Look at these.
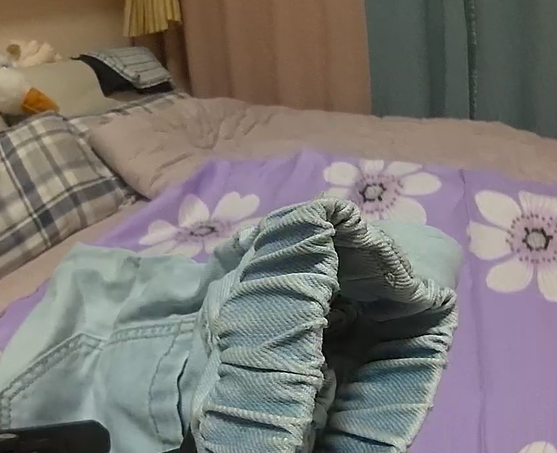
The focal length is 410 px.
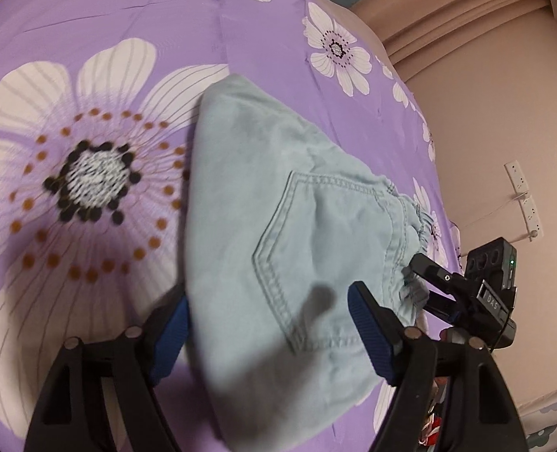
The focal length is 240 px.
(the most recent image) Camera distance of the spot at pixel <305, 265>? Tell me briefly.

5.1 inches.

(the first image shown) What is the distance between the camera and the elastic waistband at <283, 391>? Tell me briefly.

I'd estimate 2.7 inches.

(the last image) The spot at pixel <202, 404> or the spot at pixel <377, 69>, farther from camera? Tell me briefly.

Farther: the spot at pixel <377, 69>

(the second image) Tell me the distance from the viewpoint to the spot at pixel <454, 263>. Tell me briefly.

Roughly 20.9 inches from the viewpoint.

